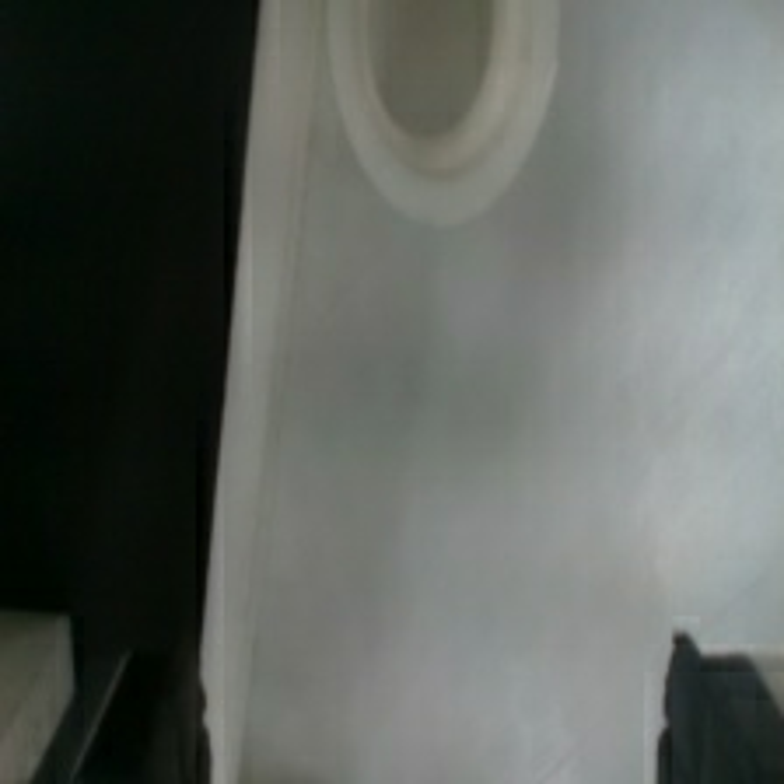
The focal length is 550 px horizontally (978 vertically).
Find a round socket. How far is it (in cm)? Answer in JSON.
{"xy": [439, 89], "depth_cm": 10.7}
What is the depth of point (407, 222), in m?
0.111
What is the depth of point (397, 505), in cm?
12.1
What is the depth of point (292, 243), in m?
0.112
